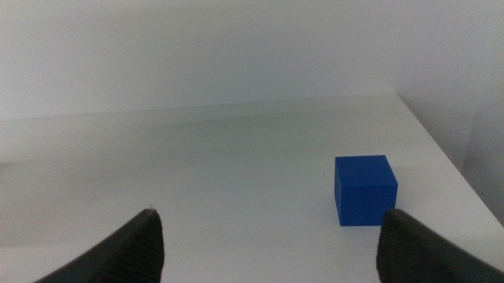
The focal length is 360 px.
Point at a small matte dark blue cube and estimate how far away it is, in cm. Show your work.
Location: (365, 178)
Edges: (365, 156), (367, 225)
Span in the image = sqrt((367 - 365)^2 + (225 - 156)^2) = 69 px
Actual span ≈ 6.8 cm
Distance = focal length * actual span / span in the image = 360 * 6.8 / 69 = 35.5 cm
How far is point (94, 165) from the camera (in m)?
0.50
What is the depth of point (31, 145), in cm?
57.6
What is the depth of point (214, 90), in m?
0.64
